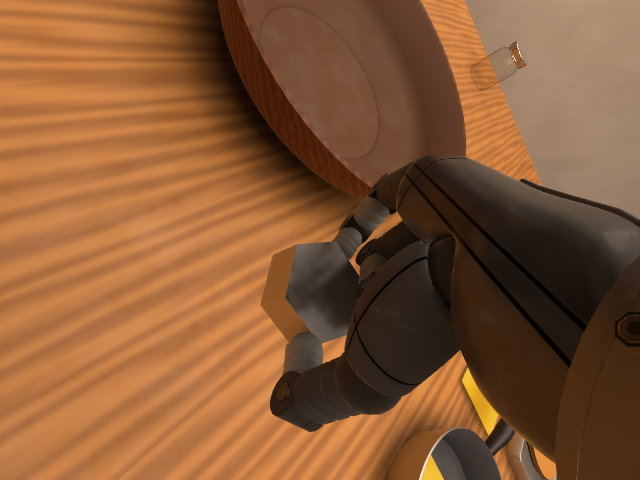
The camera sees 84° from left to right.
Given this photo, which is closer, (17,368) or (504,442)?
(17,368)

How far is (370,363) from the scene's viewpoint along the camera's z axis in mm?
85

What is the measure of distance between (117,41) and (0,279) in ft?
0.651

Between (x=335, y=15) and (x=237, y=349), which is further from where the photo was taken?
(x=335, y=15)

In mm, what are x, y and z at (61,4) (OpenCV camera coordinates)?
(-189, -172, 262)

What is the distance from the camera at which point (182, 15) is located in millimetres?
334

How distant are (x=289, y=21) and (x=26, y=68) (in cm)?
29.1

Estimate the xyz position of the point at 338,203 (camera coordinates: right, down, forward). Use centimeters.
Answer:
(2.2, -4.3, 41.9)

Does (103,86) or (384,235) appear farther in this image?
(103,86)

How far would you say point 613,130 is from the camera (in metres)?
2.615

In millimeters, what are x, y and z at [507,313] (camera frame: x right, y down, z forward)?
(29, 12, 56)

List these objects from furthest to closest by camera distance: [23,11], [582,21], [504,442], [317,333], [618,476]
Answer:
[582,21] → [504,442] → [23,11] → [317,333] → [618,476]

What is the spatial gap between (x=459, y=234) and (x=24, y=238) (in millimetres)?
248

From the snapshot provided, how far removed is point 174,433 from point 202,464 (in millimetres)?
31

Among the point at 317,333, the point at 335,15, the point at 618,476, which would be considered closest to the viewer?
the point at 618,476

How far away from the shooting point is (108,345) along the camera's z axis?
22.9 cm

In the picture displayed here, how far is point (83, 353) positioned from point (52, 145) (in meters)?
0.136

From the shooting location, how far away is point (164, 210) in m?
0.276

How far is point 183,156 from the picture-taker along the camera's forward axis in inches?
11.73

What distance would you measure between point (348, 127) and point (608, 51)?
119.01 inches

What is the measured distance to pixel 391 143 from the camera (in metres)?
0.502

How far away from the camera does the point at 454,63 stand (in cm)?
82.6

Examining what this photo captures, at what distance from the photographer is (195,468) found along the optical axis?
24.5cm
